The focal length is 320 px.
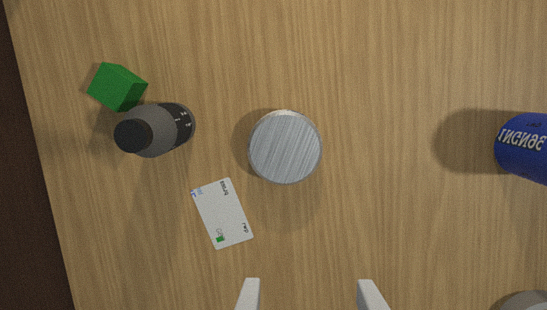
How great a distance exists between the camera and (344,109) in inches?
14.81

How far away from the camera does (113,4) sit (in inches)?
14.39

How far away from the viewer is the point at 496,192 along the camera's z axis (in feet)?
1.269

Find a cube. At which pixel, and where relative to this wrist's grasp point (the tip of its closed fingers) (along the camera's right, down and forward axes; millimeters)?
[117,87], offset (-181, -120, 233)

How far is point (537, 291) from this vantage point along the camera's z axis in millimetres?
405

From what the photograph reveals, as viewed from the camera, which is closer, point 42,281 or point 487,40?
point 487,40

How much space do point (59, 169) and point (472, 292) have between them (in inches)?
21.80

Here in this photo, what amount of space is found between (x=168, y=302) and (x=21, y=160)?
1.017m

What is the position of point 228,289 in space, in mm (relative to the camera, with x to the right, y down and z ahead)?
(-61, 179, 429)

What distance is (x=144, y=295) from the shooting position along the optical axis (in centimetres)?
43.7

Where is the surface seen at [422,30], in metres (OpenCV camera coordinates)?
(0.165, -0.139, 0.355)

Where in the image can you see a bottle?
(155,129)

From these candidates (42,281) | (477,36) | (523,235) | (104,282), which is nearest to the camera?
(477,36)

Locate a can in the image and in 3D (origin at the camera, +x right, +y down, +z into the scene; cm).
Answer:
(284, 147), at (1.2, -0.8, 35.3)

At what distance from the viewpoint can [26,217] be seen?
3.800 feet

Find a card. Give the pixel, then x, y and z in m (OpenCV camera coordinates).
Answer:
(222, 213), at (-0.065, 0.074, 0.408)

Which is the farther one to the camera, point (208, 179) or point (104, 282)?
point (104, 282)

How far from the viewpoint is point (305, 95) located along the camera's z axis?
37.5 cm

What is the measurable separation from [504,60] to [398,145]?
146 mm

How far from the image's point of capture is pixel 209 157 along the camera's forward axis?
0.395 m

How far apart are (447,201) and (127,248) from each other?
414 mm
